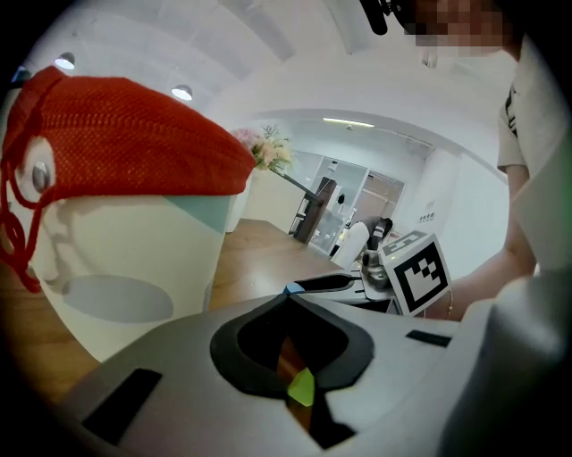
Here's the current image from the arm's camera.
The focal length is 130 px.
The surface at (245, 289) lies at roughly 22 centimeters from the camera.
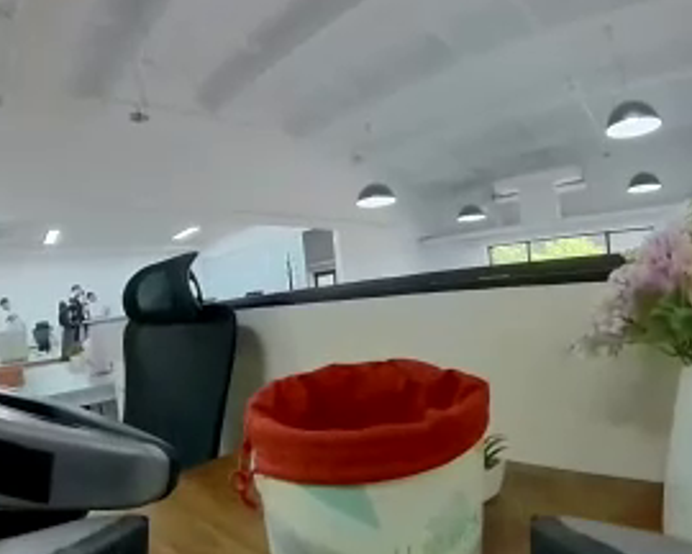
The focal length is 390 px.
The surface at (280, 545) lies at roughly 23 centimeters from the camera.
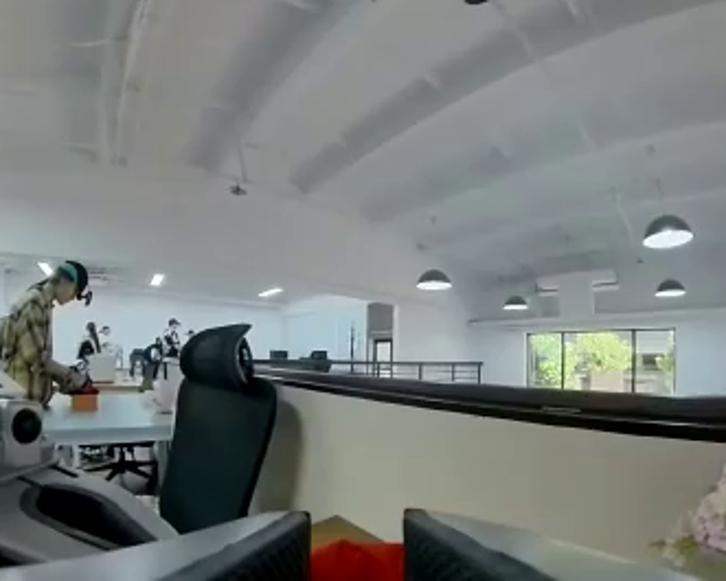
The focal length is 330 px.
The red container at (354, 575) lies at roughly 17 centimeters from the camera.
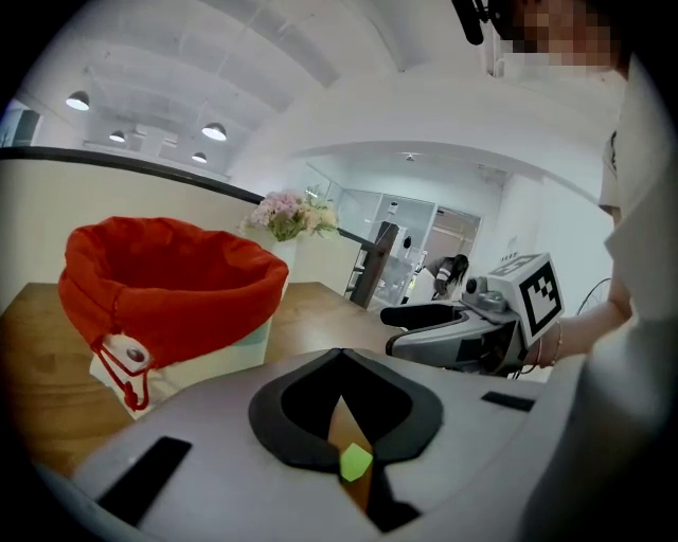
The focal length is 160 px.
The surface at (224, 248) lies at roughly 18 centimeters from the camera.
